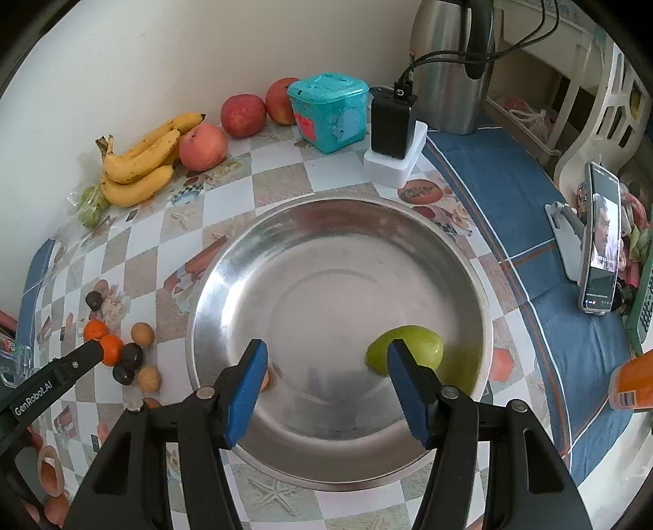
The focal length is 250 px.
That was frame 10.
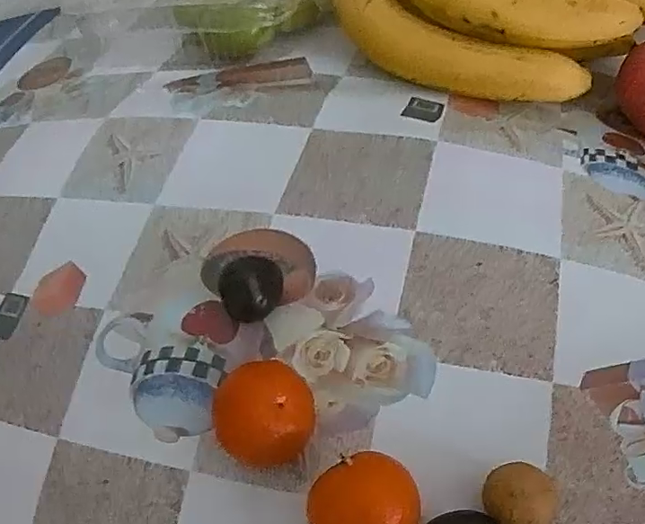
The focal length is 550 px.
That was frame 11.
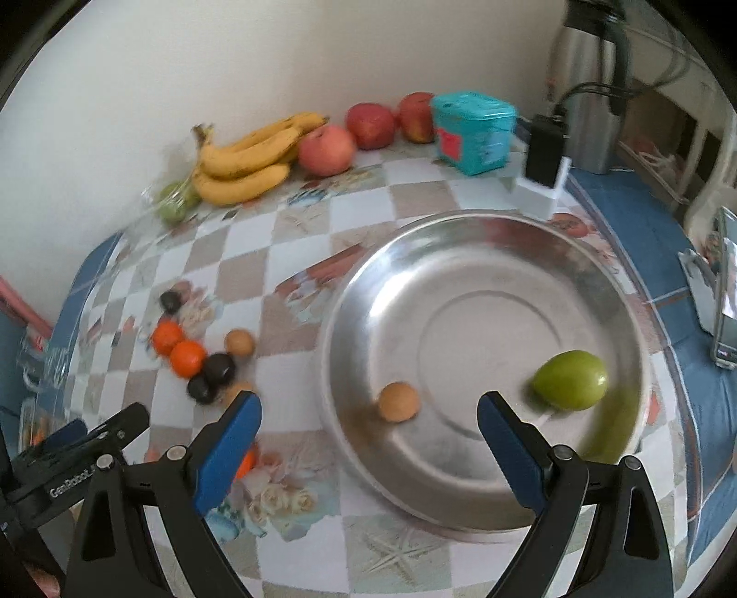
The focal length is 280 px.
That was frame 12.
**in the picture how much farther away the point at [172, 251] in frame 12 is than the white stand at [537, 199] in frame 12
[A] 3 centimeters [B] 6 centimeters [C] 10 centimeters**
C

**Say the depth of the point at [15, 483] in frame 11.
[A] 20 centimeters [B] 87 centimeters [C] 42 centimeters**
A

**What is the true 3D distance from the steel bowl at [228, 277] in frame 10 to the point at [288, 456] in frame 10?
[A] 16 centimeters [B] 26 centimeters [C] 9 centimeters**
A

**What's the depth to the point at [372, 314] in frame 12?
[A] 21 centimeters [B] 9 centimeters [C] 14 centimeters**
A

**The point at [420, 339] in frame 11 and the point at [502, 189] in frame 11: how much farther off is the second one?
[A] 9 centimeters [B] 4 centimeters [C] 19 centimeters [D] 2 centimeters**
B

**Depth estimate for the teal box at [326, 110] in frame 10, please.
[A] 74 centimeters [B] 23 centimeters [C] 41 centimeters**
B

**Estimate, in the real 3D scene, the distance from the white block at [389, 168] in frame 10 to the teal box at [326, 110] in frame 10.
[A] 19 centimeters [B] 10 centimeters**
B

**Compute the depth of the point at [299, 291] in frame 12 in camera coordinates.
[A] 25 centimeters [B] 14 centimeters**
A

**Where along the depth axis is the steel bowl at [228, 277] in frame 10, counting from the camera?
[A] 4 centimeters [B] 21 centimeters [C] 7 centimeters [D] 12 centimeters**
B

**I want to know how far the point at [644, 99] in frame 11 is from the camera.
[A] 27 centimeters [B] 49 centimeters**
A

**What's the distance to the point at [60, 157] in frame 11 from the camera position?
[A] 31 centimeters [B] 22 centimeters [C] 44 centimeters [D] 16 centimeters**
A

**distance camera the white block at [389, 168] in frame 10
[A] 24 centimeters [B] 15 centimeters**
A

